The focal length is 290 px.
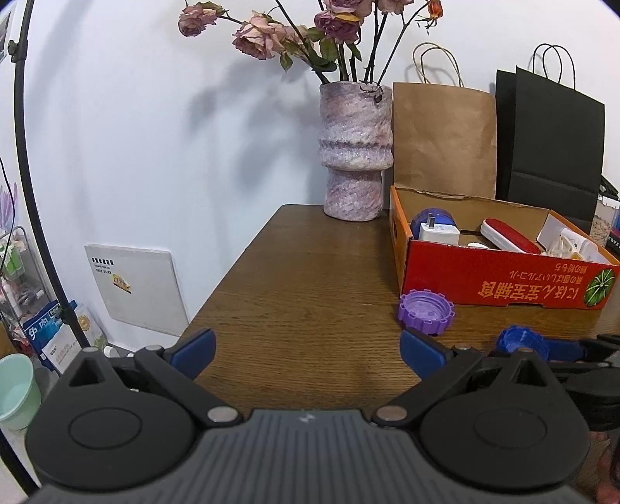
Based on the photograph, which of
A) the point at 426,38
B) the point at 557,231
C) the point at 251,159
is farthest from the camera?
the point at 251,159

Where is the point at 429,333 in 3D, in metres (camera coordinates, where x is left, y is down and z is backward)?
(-0.107, 0.066, -0.235)

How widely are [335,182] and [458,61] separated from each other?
373mm

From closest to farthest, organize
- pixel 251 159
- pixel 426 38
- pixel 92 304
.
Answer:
pixel 426 38 < pixel 251 159 < pixel 92 304

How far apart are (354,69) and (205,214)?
1.591 ft

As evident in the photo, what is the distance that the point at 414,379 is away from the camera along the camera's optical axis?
0.661ft

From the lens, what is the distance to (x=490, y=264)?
249 millimetres

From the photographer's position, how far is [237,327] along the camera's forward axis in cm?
26.0

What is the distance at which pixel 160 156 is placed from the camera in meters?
0.627

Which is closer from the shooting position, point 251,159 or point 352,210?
point 352,210

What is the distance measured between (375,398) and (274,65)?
23.48 inches

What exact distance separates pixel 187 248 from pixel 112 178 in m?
0.325

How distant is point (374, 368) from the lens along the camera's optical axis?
0.215 meters

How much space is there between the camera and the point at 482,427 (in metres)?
0.048

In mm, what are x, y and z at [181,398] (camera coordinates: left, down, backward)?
(33, 36, -63)

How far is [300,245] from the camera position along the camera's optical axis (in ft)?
1.366

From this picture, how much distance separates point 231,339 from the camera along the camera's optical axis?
0.805 feet

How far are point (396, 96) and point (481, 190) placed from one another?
0.770ft

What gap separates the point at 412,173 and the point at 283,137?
27.1 centimetres

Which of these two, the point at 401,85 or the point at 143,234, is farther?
the point at 143,234

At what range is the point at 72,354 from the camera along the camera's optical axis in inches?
32.27

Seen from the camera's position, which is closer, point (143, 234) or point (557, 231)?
point (557, 231)

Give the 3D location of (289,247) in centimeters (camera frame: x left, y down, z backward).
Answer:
(2.7, -1.5, -41.0)
